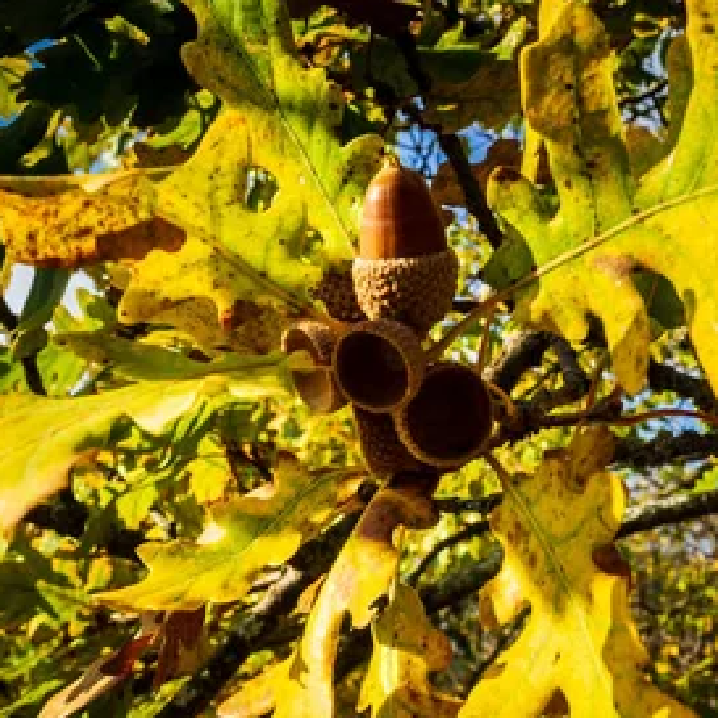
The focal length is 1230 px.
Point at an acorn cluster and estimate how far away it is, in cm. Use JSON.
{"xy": [393, 340], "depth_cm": 18.7}
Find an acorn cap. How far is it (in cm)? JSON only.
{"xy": [448, 416], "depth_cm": 19.9}
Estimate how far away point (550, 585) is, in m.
0.198
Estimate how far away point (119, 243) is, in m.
0.200
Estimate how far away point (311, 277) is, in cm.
21.8
